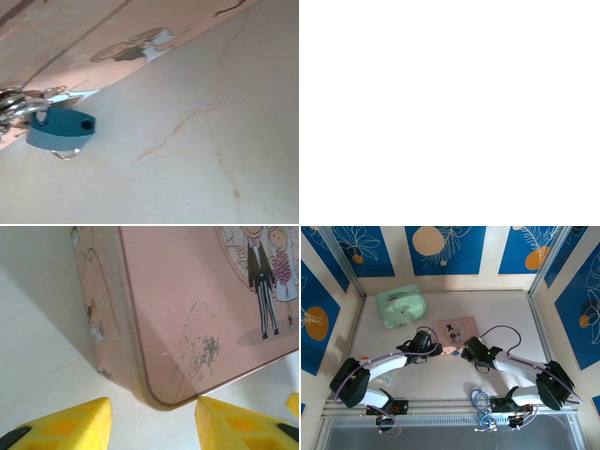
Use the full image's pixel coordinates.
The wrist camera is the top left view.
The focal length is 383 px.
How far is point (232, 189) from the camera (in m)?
0.149
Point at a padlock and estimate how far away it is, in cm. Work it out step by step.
Location: (61, 127)
Edge pixels: (29, 121), (90, 138)
Size in pixels = √((90 - 29)² + (138 - 121)²) = 63 px
Physical size ≈ 2.6 cm
Distance from the camera = focal length · physical size / size in pixels = 383 · 2.6 / 63 = 15.8 cm
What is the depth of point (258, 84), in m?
0.141
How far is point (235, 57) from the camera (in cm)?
14.3
